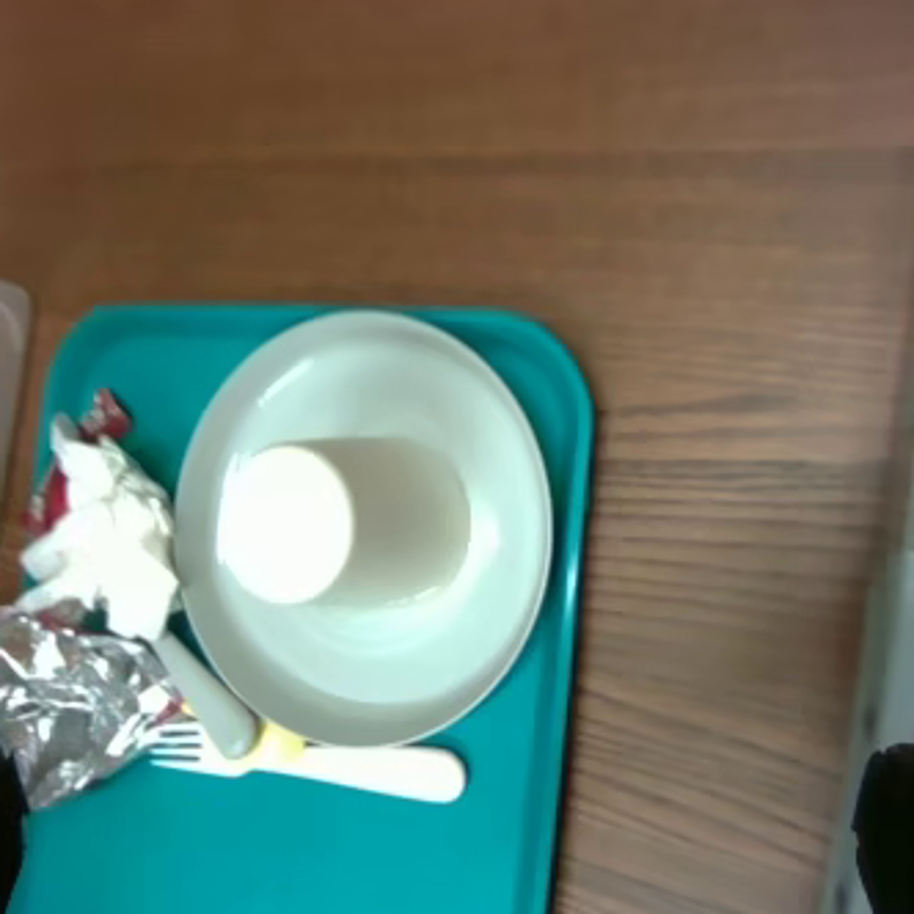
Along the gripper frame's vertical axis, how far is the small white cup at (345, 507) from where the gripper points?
down: 2.8 in
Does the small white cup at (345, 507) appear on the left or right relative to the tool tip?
left
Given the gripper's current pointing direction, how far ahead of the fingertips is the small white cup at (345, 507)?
7.9 in
